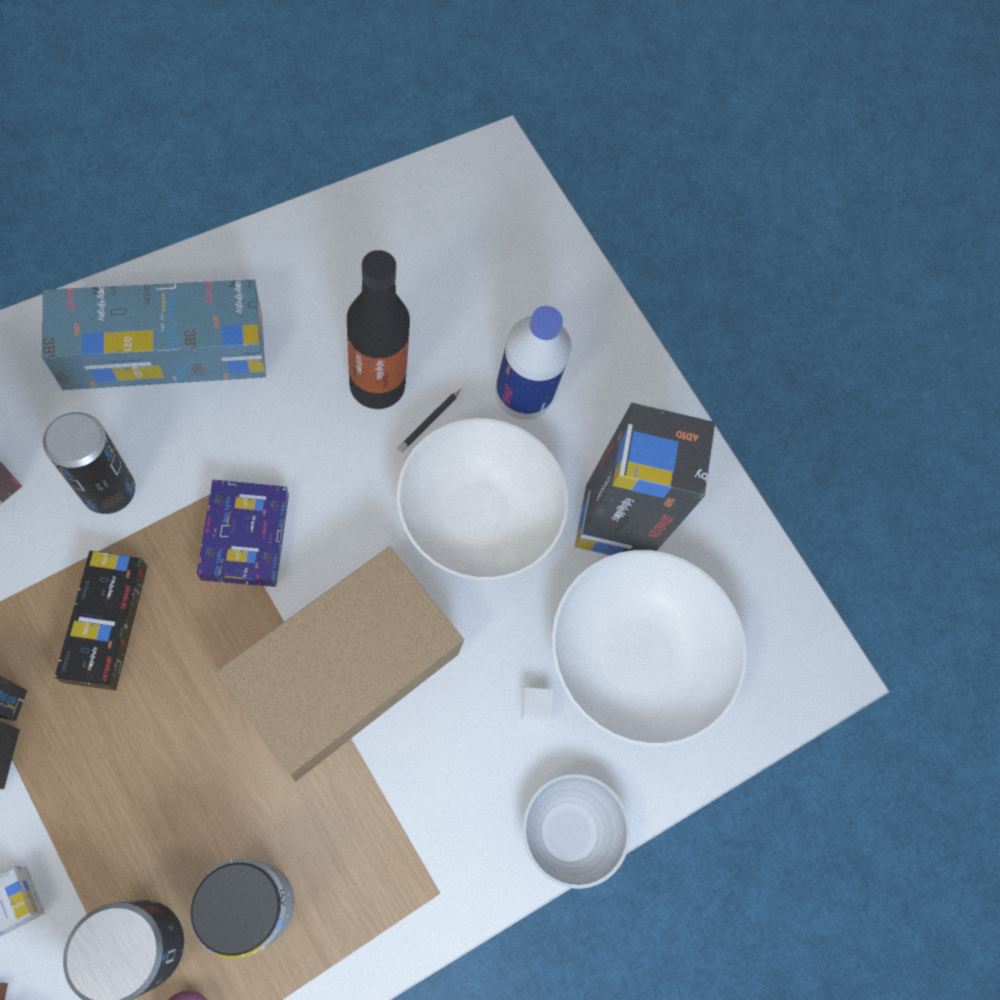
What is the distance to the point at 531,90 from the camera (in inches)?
93.67

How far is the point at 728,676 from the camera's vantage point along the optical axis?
3.305 feet

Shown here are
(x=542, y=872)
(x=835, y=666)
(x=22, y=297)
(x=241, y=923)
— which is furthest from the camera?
(x=22, y=297)

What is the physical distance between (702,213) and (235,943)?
6.317 feet

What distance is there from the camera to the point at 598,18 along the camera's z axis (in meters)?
2.48

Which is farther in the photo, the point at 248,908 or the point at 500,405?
the point at 500,405

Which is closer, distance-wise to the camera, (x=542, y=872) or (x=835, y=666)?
(x=542, y=872)

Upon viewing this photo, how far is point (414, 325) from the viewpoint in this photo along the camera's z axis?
113.9 cm

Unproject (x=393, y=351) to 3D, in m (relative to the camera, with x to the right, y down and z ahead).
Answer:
(-0.101, -0.141, 0.988)

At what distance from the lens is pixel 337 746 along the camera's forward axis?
3.146 feet

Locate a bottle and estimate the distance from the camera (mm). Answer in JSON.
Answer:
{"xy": [378, 335], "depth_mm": 960}

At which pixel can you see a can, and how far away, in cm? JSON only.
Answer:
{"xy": [123, 950], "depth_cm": 80.1}

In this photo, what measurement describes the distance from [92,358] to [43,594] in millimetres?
232

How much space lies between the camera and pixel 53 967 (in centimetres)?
88.9

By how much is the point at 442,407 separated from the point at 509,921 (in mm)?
511

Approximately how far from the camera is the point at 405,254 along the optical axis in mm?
1169

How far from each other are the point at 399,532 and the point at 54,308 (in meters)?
0.40

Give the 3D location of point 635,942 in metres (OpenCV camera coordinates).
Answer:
(0.232, 0.759, 1.782)

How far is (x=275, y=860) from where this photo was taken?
36.90 inches
